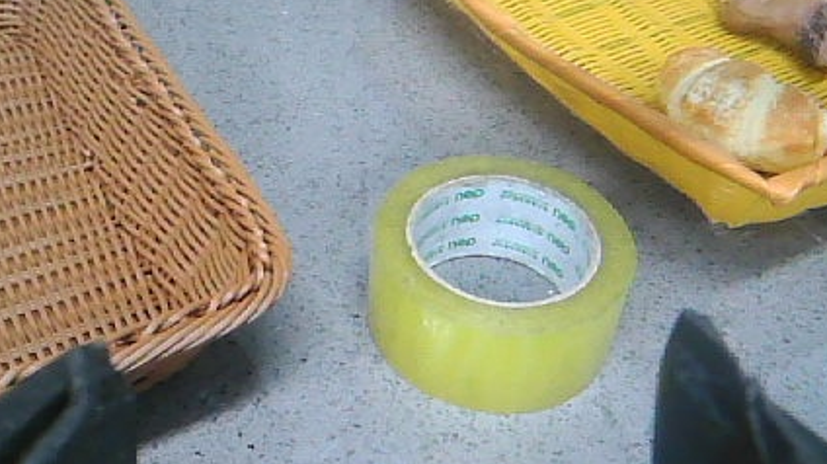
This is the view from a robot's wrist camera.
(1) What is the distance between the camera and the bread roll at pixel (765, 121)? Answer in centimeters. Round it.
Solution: approximately 47 cm
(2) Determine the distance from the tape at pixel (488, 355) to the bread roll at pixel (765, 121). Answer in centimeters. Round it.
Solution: approximately 20 cm
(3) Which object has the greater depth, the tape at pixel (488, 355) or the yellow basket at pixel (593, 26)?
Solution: the yellow basket
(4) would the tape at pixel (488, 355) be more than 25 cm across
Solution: no
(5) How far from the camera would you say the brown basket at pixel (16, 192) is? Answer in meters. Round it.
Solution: approximately 0.45 m
